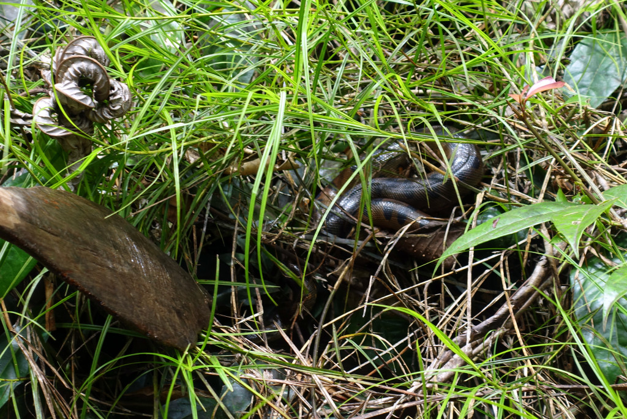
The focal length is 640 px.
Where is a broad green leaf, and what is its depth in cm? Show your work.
Pixel: (507, 225)
Edges: (438, 262), (577, 204)
Apparent span = sqrt((577 - 438)^2 + (262 - 204)^2) = 151 px
Physical span ≈ 16.0 cm
Distance from the camera = focal length * physical span / apparent span = 640 * 16.0 / 151 = 67.8 cm
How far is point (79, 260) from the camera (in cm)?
69.4
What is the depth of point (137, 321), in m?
0.736
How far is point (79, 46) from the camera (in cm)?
79.7
